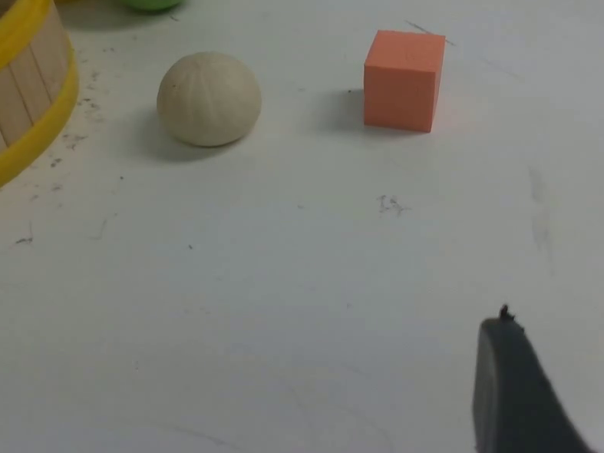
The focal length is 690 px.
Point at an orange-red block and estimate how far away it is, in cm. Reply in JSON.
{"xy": [404, 82], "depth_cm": 33.1}
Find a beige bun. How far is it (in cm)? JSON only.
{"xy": [208, 99], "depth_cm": 32.6}
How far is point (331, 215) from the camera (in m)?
0.309
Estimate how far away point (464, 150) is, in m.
0.336
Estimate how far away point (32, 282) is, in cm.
28.9
